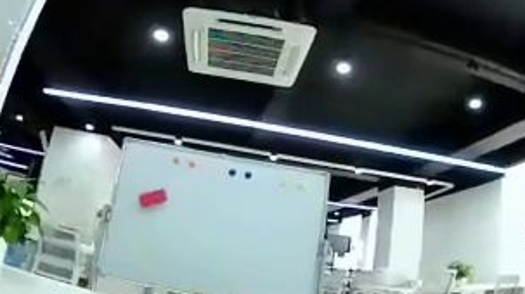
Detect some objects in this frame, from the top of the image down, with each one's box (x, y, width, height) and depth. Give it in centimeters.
white ceiling air conditioner: [182, 7, 135, 79], 275.0 cm
white office chair: [31, 223, 52, 62], 333.7 cm

